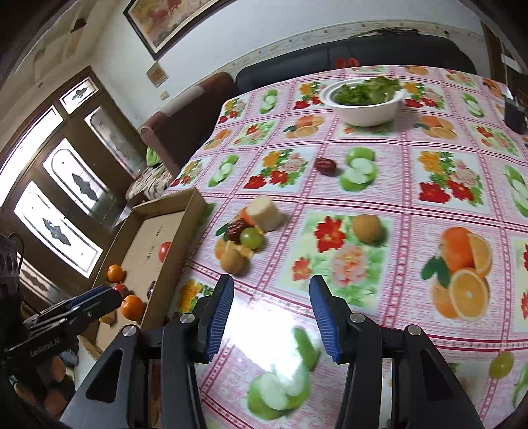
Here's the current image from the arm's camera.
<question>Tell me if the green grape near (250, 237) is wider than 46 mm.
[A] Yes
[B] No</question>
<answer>B</answer>
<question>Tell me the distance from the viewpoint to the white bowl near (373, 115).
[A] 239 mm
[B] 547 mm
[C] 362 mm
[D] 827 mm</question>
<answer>A</answer>
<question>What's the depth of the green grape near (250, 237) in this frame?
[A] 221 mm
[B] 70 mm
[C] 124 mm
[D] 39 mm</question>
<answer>A</answer>
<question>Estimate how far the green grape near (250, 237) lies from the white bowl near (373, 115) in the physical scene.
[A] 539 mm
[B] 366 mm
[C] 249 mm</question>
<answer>C</answer>
